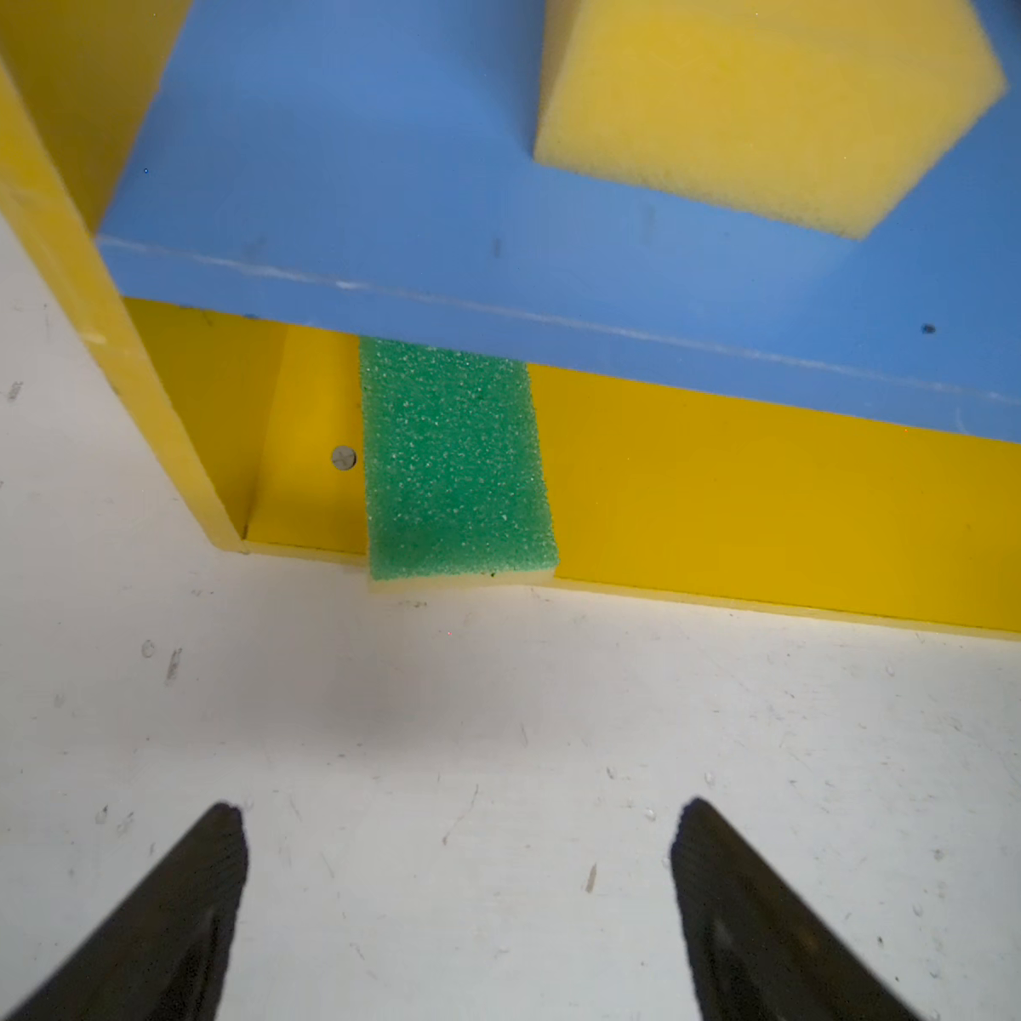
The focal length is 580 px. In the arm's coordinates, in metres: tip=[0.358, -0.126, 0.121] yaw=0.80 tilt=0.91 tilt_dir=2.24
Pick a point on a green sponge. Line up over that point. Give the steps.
Green sponge: pixel (456, 460)
Going straight down, the gripper lands at: (394, 807)
Error right in the picture ≈ 0.016 m
Error up in the picture ≈ 0.107 m
Picture right, in the arm's axes = (cos(yaw), sin(yaw)) = (cos(0.80), sin(0.80)) = (0.697, 0.717)
Picture up, in the arm's axes = (-sin(yaw), cos(yaw)) = (-0.717, 0.697)
Move = error right · picture right + error up · picture up = 0.016 · (0.697, 0.717) + 0.107 · (-0.717, 0.697) = (-0.066, 0.086) m
Goal = tip + move = (0.358, -0.126) + (-0.066, 0.086) = (0.292, -0.040) m
Length of the move = √((-0.066)² + 0.086²) = 0.108 m
Lined up already (within 0.02 m)? 0.108 ≥ 0.02, so no
